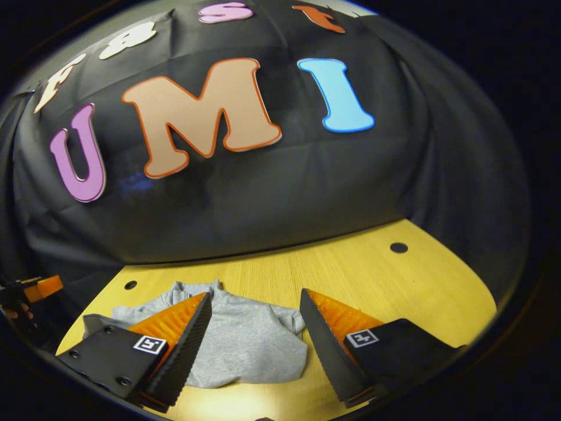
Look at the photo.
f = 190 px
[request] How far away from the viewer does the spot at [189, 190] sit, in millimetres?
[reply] Measured from the camera, the spot at [189, 190] is 410 millimetres away.
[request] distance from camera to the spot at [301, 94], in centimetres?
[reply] Seen from the camera, the spot at [301, 94] lies at a depth of 37.6 centimetres.
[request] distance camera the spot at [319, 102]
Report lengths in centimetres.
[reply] The spot at [319, 102] is at a depth of 38.7 centimetres.
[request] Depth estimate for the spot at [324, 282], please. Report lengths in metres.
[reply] The spot at [324, 282] sits 0.400 metres from the camera.
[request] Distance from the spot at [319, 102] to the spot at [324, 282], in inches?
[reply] The segment joining the spot at [324, 282] and the spot at [319, 102] has a length of 19.3 inches.
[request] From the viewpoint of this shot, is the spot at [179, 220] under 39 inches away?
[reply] yes
